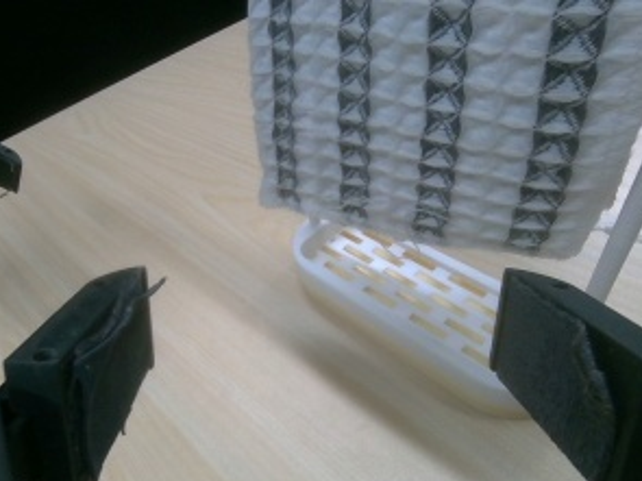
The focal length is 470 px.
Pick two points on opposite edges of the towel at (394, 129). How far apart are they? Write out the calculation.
Physical size ≈ 13.8 cm
Edges: (255, 129), (636, 129)
Apparent size = 636 - 255 = 381 px
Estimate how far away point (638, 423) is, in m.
0.066
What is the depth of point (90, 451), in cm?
7.1
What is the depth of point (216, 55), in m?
0.580
